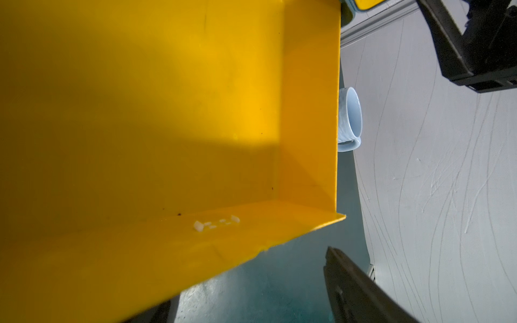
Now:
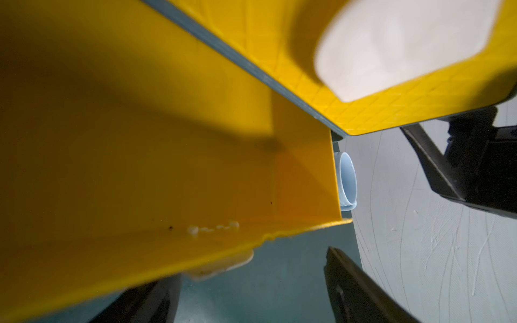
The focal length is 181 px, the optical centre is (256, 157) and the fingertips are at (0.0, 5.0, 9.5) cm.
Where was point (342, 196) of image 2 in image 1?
[347, 129]
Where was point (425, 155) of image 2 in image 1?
[438, 25]
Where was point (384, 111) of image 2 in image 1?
out of view
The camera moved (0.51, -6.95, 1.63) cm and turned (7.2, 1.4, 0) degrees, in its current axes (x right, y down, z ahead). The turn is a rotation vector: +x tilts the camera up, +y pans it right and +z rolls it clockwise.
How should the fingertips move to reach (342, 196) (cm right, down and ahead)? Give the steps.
In image 1: (347, 129)
Lens distortion: small, but non-square pixels can throw off triangulation
Depth ≈ 29.8 cm
Right of the camera ≈ 14.3 cm
Down from the camera ≈ 6.1 cm
Offset = (right, down, depth) - fingertips = (14.3, 6.1, 29.8) - (0.0, 5.0, 9.5) = (14.3, 1.1, 20.3) cm
Is that point where the fingertips would close? no
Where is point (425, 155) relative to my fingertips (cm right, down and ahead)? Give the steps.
In image 1: (438, 25)
Lens distortion: small
With the camera's turn undone = (438, 25) rotated by (-7.2, -1.4, 0) degrees = (416, 60)
Shift in y = 60 - 155 = -95 px
Pixels from centre = 60 - 157 = -97 px
Depth = (focal length * move down - pixels from centre * move ahead) / shift = (181 * (-6.95) - (-97) * 1.63) / (-95) = (-1257.95 - (-158.11)) / (-95) = -1099.84 / (-95) = 11.6 cm
Right of the camera = (x - centre x) * depth / focal length = (425 - 256) * 11.6 / 181 = 10.8 cm
Down from the camera = (y - centre y) * depth / focal length = (155 - 157) * 11.6 / 181 = -0.1 cm
Offset = (right, down, depth) - fingertips = (10.8, -0.1, 11.6) - (0.0, 5.0, 9.5) = (10.8, -5.1, 2.1) cm
Is that point where the fingertips would close? no
